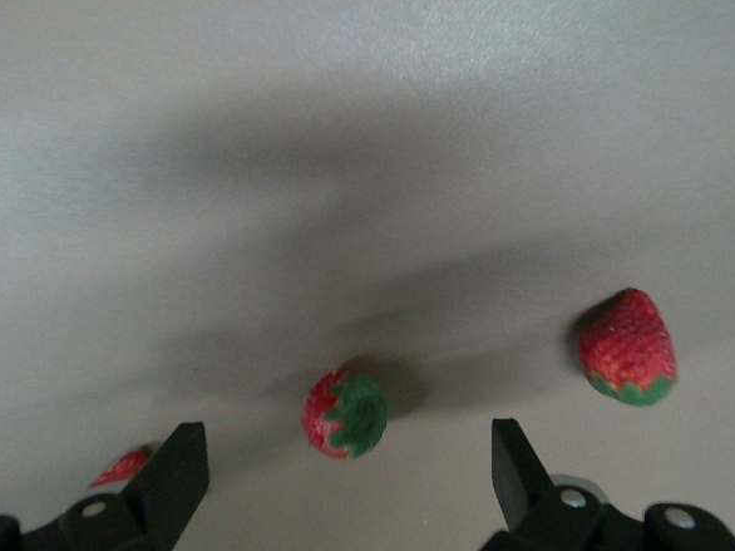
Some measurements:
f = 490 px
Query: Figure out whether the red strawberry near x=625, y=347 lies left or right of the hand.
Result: right
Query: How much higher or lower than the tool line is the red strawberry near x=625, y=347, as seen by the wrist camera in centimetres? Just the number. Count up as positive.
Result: 2.8
